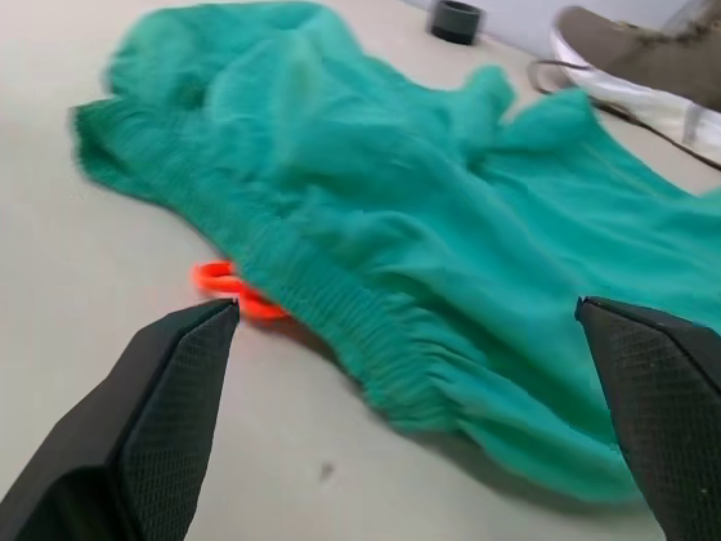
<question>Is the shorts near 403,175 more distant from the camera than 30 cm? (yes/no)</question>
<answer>No</answer>
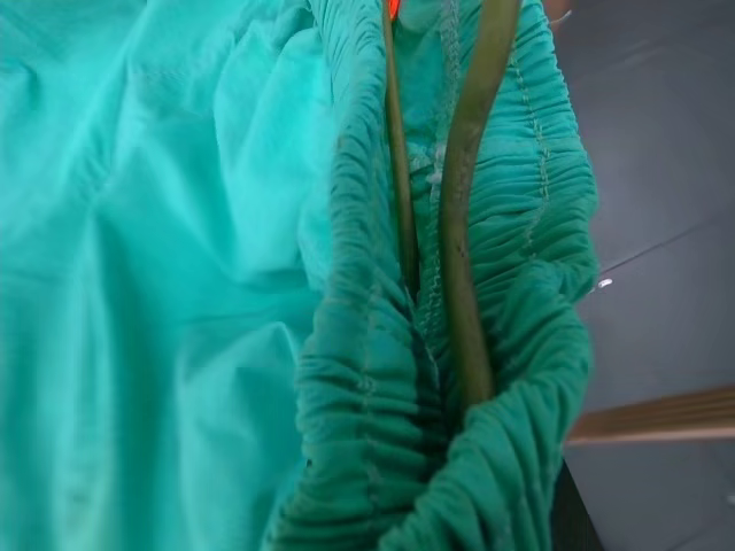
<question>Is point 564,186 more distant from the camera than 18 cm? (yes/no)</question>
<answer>No</answer>
